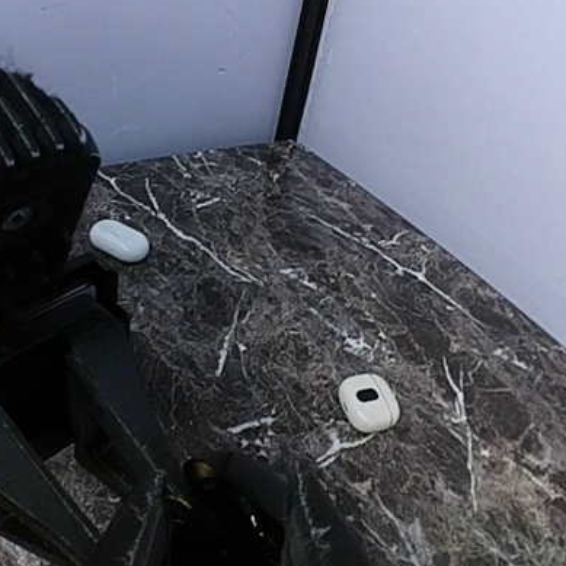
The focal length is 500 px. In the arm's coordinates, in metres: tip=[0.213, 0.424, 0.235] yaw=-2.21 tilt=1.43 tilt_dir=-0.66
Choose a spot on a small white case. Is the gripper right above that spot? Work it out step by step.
Small white case: at (365, 397)
Where the gripper would land: (209, 536)
Gap right in the image ≈ 0.146 m
Gap up in the image ≈ 0.194 m
Image right, in the arm's axes = (cos(yaw), sin(yaw)) = (cos(-2.21), sin(-2.21)) = (-0.597, -0.803)
Image up, in the arm's axes = (-sin(yaw), cos(yaw)) = (0.803, -0.597)
Move = gap right × image right + gap up × image up = 0.146 × (-0.597, -0.803) + 0.194 × (0.803, -0.597) = (0.069, -0.233) m
New position = tip + move = (0.213, 0.424) + (0.069, -0.233) = (0.282, 0.191) m
Distance to move = √(0.069² + (-0.233)²) = 0.243 m
Lined up (within 0.02 m)? 0.243 ≥ 0.02, so no
